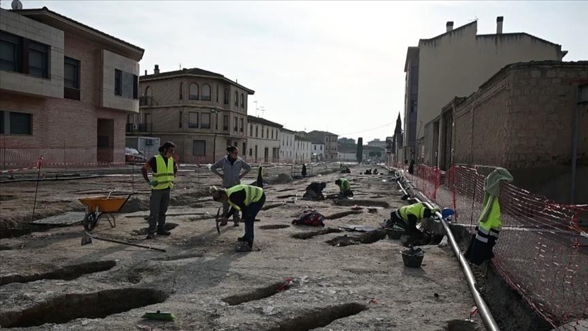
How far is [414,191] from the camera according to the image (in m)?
16.3

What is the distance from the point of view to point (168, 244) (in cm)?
750

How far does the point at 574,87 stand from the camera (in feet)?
34.5

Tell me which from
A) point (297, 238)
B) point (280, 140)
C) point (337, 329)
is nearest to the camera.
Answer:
point (337, 329)

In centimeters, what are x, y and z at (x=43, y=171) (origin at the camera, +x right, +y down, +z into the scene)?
(-1302, 34, 2139)

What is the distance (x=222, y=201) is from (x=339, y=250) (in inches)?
90.4

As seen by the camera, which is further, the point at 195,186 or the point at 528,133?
the point at 195,186

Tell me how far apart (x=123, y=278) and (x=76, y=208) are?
6.91 metres

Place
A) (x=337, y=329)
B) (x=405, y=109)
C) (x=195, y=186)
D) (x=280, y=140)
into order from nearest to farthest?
(x=337, y=329), (x=195, y=186), (x=405, y=109), (x=280, y=140)

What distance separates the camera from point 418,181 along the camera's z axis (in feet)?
69.6

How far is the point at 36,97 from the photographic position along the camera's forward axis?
23.7 metres

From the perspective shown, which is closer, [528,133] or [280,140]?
[528,133]

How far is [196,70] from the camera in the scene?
4672cm

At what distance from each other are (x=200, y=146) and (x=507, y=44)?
1274 inches

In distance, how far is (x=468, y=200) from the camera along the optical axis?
11.9 meters

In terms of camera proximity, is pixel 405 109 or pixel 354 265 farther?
pixel 405 109

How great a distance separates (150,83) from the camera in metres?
47.4

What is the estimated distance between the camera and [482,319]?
4270 millimetres

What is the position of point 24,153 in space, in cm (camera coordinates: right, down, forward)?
(-1440, -64, 2205)

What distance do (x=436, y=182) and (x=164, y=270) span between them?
1117cm

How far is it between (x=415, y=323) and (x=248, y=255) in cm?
327

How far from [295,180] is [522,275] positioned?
2216cm

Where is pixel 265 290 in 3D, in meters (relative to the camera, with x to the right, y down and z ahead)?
(-0.36, 1.59, 5.25)
